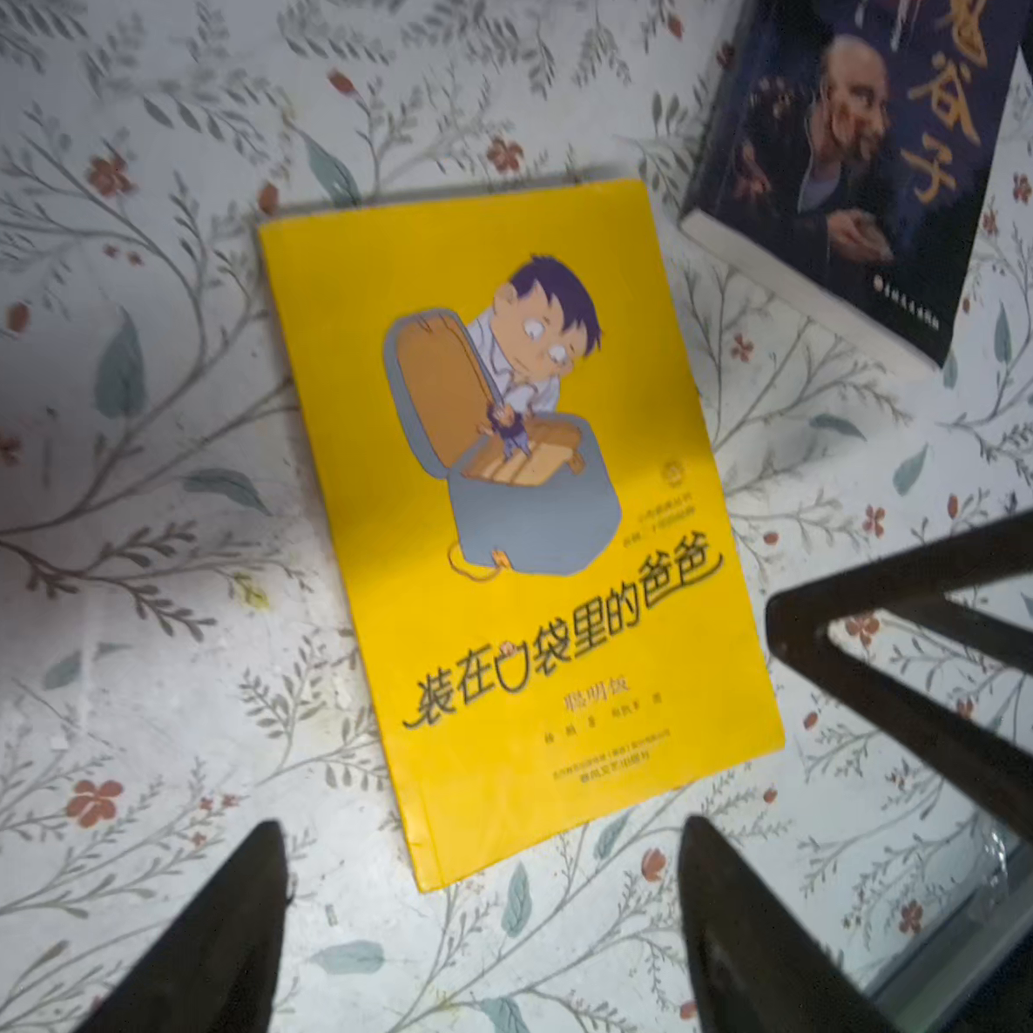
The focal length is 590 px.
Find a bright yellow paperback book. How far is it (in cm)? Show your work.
Position in the image: (521, 485)
Edges: (449, 201), (602, 814)
Size in pixels = sqrt((602 - 449)^2 + (814 - 201)^2) = 632 px
True size ≈ 21.2 cm
Distance = focal length * true size / size in pixels = 590 * 21.2 / 632 = 19.8 cm
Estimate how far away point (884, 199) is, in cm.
26.8
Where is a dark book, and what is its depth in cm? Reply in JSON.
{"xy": [840, 180], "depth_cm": 26.2}
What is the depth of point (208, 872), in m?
0.184
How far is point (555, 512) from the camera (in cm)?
21.3
